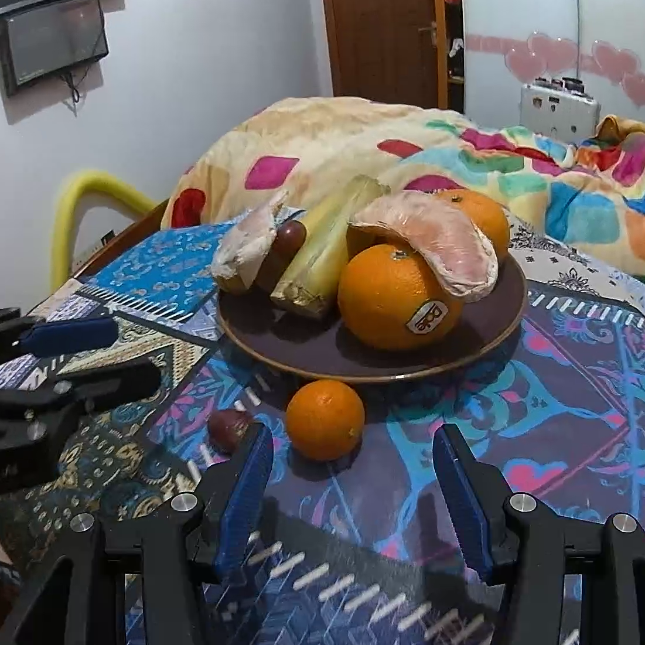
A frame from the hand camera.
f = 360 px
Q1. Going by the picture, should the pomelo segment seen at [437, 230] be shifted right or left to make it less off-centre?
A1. left

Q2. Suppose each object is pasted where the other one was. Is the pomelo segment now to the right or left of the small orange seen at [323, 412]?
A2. left

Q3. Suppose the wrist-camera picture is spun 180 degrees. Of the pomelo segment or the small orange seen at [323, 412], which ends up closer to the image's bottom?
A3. the pomelo segment

